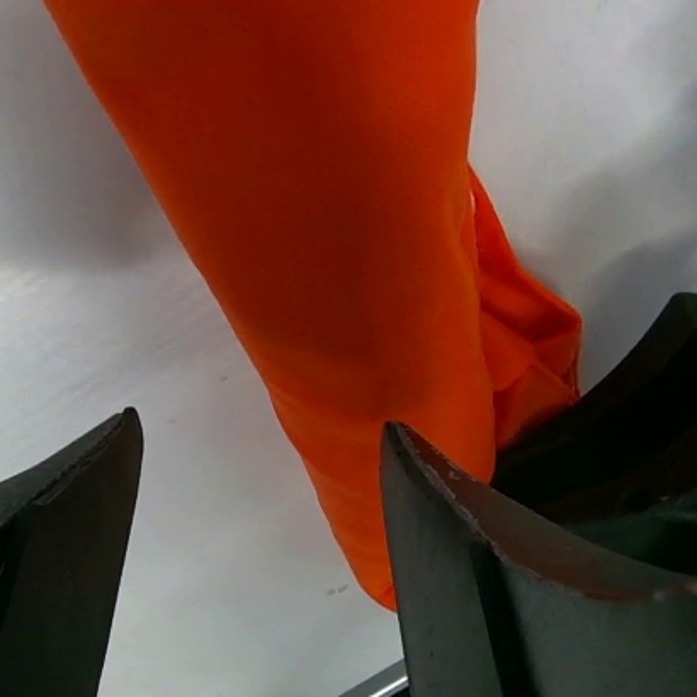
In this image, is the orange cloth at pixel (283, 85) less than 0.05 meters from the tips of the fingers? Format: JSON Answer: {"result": false}
